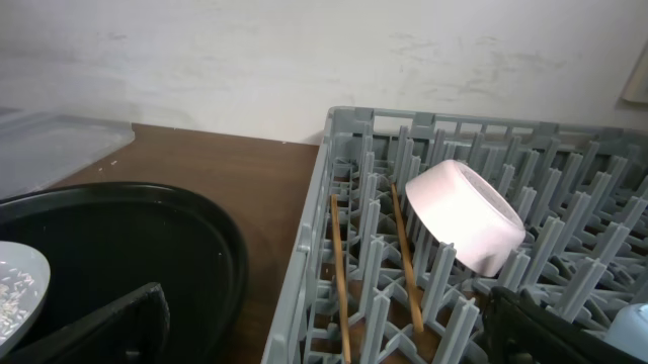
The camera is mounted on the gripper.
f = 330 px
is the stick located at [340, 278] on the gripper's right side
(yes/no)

yes

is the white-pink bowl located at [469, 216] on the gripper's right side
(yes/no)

yes

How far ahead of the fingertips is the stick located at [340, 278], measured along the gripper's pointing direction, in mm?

It's 169 millimetres.

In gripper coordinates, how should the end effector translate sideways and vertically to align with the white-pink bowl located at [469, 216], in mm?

You'd move 124 millimetres right and 71 millimetres down.

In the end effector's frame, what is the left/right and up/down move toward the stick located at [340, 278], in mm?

Go 17 millimetres right and 139 millimetres down.

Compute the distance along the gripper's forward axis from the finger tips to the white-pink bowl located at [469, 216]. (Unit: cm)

About 16.8 centimetres along the axis.

